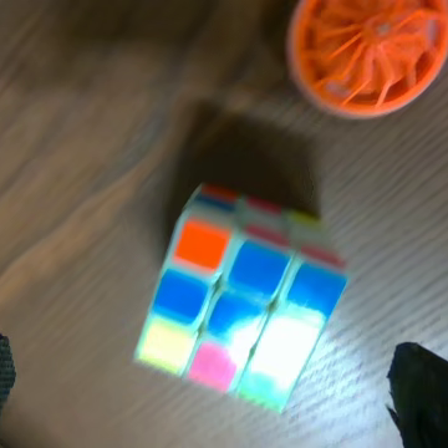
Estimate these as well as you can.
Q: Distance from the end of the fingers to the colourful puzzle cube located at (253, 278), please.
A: 40 millimeters
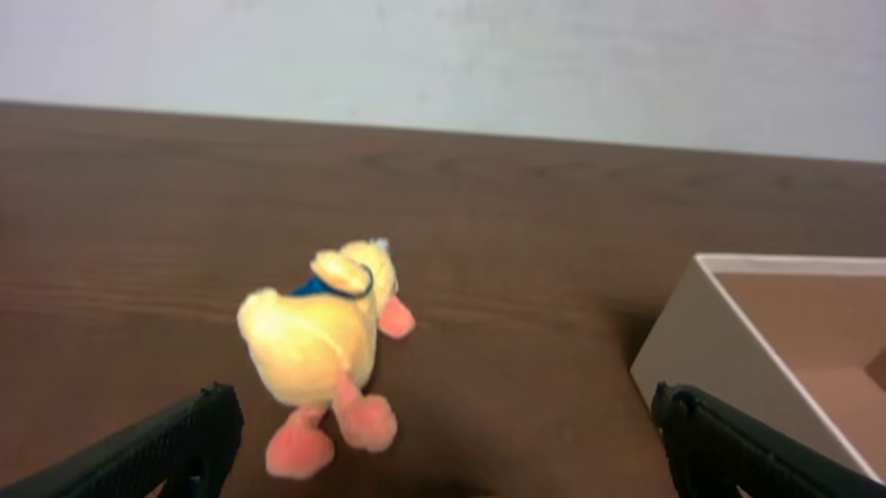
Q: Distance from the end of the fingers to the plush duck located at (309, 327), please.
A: 155 millimeters
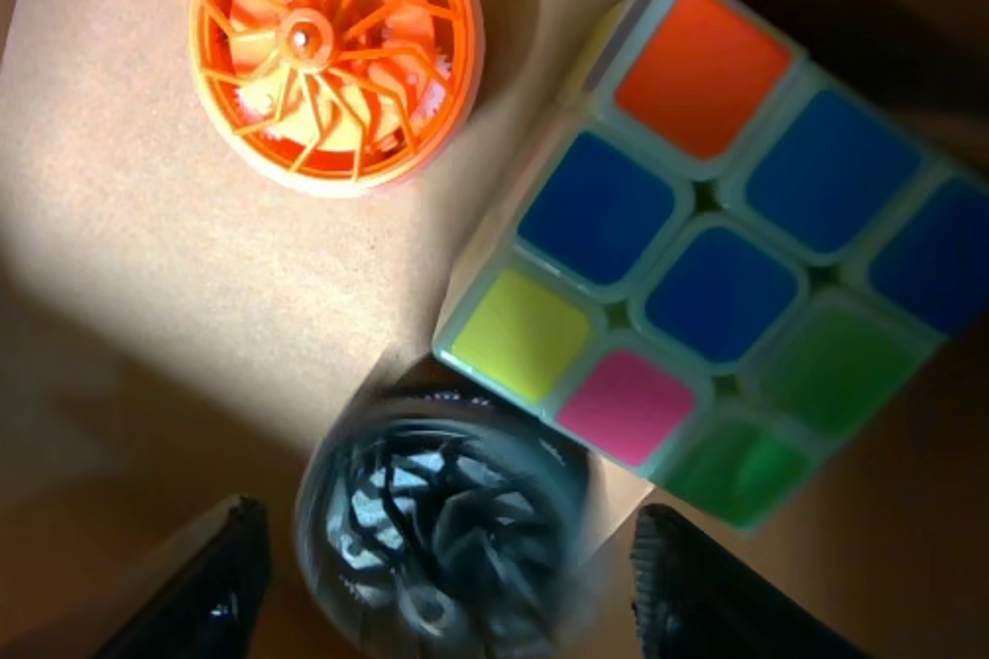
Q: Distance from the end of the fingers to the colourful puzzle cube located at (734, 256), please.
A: 59 millimeters
